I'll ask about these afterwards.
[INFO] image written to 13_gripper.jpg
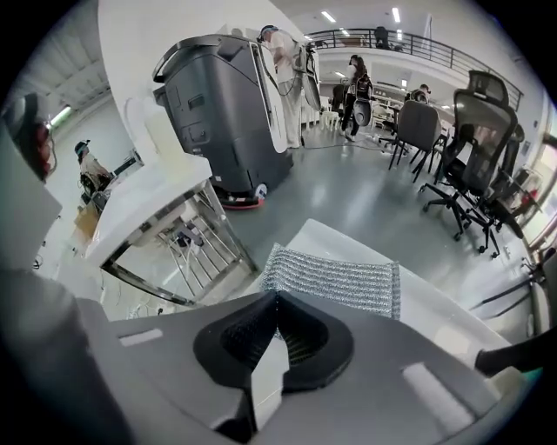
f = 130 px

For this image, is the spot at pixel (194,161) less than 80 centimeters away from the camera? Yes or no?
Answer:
Yes
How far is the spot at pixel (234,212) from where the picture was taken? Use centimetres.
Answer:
Roughly 95.4 centimeters
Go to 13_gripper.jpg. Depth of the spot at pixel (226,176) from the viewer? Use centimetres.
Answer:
Roughly 76.8 centimeters
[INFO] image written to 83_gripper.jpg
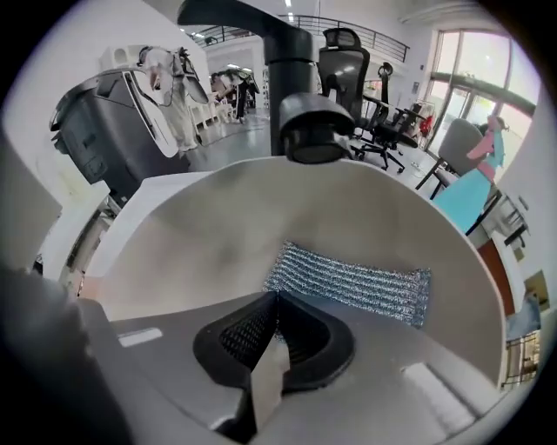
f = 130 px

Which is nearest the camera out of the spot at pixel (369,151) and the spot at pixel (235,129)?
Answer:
The spot at pixel (369,151)
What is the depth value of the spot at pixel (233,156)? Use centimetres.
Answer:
Roughly 135.8 centimeters
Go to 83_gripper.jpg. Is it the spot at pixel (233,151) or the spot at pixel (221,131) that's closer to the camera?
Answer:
The spot at pixel (233,151)
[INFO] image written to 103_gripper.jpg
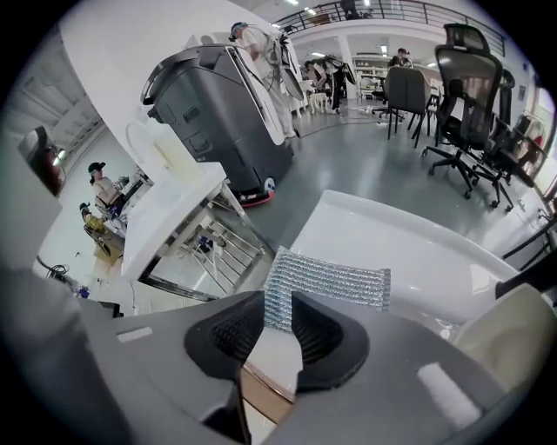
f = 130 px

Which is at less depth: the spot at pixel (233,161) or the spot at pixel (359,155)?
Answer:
The spot at pixel (233,161)
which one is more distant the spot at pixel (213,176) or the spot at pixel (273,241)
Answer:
The spot at pixel (273,241)
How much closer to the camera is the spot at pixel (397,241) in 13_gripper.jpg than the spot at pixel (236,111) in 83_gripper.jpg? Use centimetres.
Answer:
162.4 centimeters
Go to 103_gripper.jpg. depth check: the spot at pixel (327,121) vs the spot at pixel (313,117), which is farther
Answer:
The spot at pixel (313,117)
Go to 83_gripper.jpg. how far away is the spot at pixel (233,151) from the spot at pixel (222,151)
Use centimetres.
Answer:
Roughly 16.6 centimeters
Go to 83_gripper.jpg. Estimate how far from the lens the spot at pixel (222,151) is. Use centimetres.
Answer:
Roughly 145.6 centimeters
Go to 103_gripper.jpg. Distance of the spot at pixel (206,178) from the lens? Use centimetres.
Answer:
Roughly 37.9 centimeters
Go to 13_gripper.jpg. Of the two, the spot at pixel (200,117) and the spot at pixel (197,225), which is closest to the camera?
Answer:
The spot at pixel (200,117)
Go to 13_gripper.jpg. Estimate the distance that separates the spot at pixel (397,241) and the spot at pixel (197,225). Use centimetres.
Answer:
Roughly 149.8 centimeters
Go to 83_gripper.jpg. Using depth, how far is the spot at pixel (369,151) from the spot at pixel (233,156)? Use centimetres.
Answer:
Roughly 166.6 centimeters
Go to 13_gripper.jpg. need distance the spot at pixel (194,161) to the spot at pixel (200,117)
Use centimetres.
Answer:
Roughly 41.8 centimeters
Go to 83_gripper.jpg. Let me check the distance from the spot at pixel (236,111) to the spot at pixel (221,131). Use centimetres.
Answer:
Roughly 80.8 centimeters
